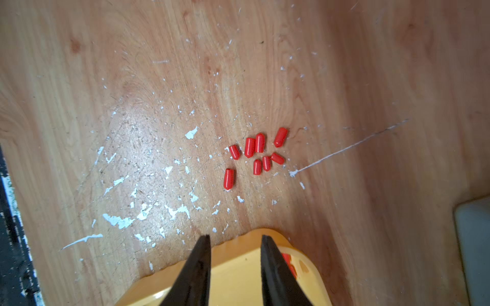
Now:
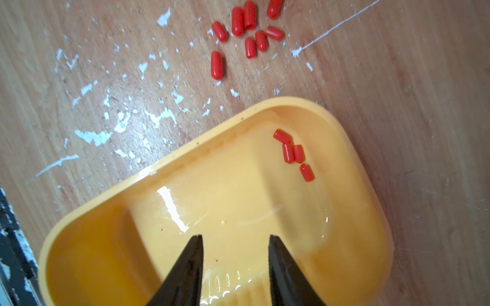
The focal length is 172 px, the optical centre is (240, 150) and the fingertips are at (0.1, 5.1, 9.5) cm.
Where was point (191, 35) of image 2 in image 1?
[211, 149]
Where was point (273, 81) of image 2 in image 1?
[272, 193]
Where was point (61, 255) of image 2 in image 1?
out of view
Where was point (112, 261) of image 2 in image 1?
out of view
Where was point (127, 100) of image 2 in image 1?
[152, 194]
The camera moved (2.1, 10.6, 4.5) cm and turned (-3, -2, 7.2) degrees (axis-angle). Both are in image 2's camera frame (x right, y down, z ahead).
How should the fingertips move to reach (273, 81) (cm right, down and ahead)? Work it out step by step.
Same point in image 1: (272, 193)
Lens distortion: small, but non-square pixels can throw off triangulation
Depth by eye ≈ 18.6 cm
Right of the camera ≈ 3.6 cm
Down from the camera ≈ -7.0 cm
Offset = (right, down, depth) - fingertips = (3.6, -7.0, 18.6) - (0.1, 5.1, 9.5) = (3.5, -12.1, 9.1) cm
Is that point where the fingertips would close? no
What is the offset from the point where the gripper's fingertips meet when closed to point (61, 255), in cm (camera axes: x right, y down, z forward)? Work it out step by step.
Same point in image 1: out of view, so can't triangulate
Depth by eye ≈ 13.4 cm
Right of the camera ≈ -14.0 cm
Down from the camera ≈ 7.7 cm
Offset = (right, down, depth) - fingertips = (-14.0, 7.7, 13.4) - (0.1, 5.1, 9.5) = (-14.1, 2.6, 3.9) cm
Is that point where the fingertips would close? no
